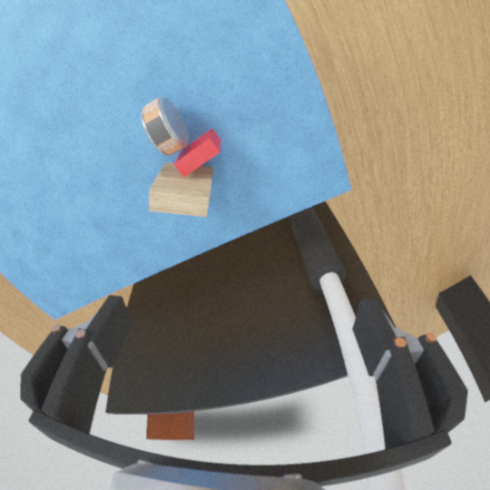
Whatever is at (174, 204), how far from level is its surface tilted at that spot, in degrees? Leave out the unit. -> 0
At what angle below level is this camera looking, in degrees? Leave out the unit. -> 50
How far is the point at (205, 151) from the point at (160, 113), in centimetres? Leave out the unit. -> 8
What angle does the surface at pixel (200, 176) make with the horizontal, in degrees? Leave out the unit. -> 90
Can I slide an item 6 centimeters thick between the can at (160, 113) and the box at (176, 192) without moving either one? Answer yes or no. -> no
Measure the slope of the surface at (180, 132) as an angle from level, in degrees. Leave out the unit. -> 89
